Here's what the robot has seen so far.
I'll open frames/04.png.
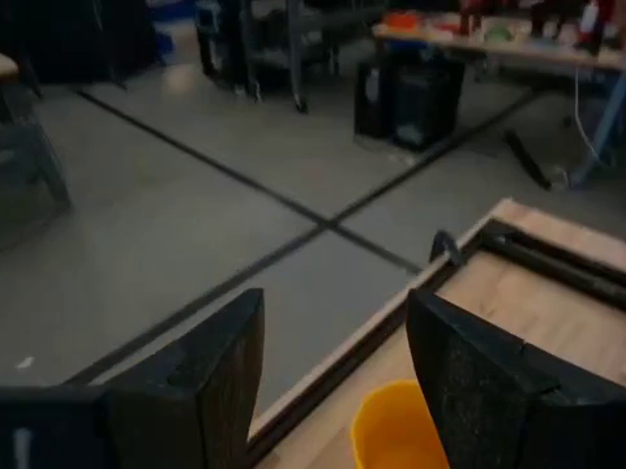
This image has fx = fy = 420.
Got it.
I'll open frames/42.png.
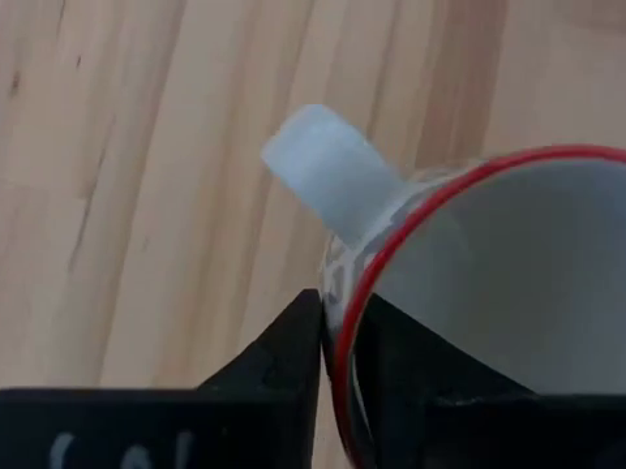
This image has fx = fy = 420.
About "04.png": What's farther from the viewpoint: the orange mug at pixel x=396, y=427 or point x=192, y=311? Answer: The farther one is point x=192, y=311.
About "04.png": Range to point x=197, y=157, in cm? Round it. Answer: Approximately 306 centimetres.
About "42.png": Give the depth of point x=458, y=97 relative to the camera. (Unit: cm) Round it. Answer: Roughly 19 centimetres.
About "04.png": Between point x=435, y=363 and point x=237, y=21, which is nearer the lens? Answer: Going with point x=435, y=363.
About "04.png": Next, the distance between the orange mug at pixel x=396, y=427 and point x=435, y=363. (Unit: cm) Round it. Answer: 27 centimetres
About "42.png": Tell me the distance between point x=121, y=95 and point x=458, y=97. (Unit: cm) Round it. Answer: I'd say 15 centimetres.
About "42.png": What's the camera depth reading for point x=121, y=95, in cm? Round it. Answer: About 19 centimetres.
